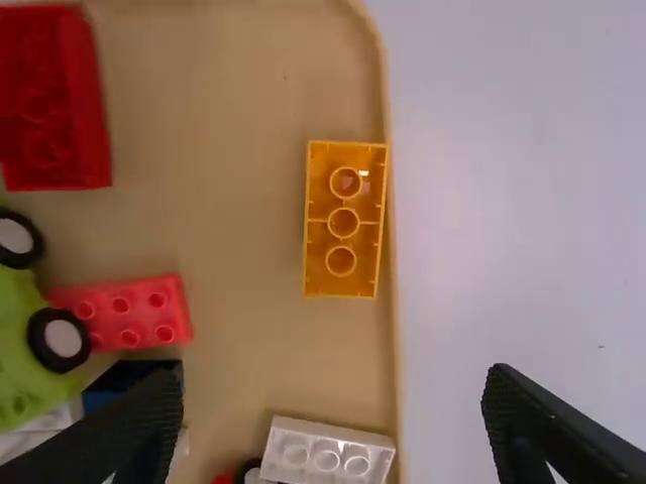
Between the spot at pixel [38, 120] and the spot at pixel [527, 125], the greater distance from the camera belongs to the spot at pixel [527, 125].
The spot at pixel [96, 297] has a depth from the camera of 17.5 centimeters.
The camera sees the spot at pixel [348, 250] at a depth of 16.3 centimeters.
